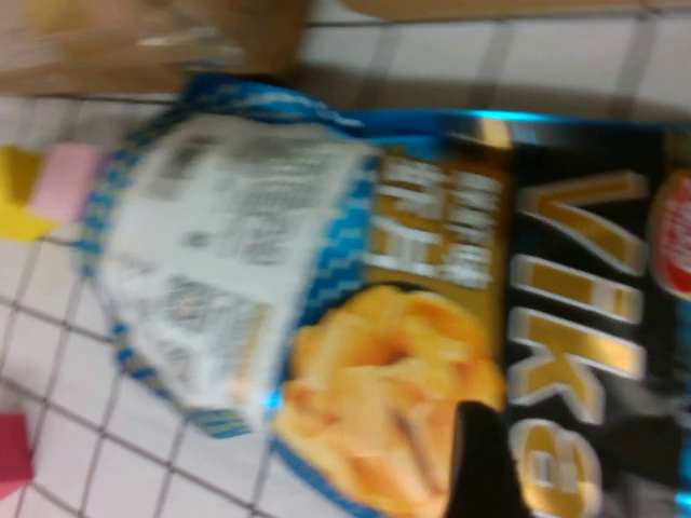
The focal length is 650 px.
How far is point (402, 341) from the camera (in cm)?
19.0
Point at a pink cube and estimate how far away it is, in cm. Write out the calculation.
Location: (72, 166)
Endpoints: (48, 218), (83, 144)
Apparent size = sqrt((83 - 48)^2 + (218 - 144)^2) = 82 px
Real size ≈ 4.0 cm
Depth = focal length * real size / apparent size = 650 * 4.0 / 82 = 31.7 cm
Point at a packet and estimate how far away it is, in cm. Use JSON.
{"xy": [473, 326], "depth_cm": 18.5}
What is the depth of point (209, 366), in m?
0.218
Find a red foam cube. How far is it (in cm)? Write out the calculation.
Location: (15, 458)
Endpoints: (16, 414), (16, 489)
Apparent size = 489 - 414 = 75 px
Real size ≈ 3.7 cm
Depth = focal length * real size / apparent size = 650 * 3.7 / 75 = 32.1 cm
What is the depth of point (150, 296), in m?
0.238
